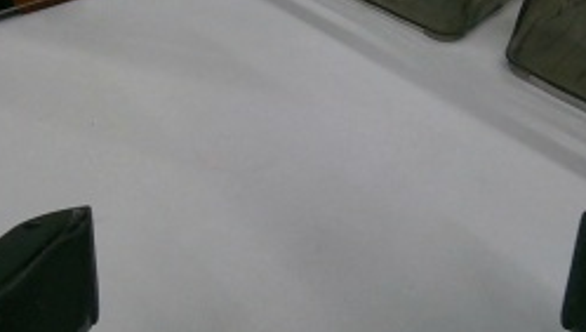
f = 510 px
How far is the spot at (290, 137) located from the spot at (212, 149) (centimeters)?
2.8 cm.

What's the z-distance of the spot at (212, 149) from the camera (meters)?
0.184 m.

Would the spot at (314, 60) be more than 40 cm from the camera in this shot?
No.

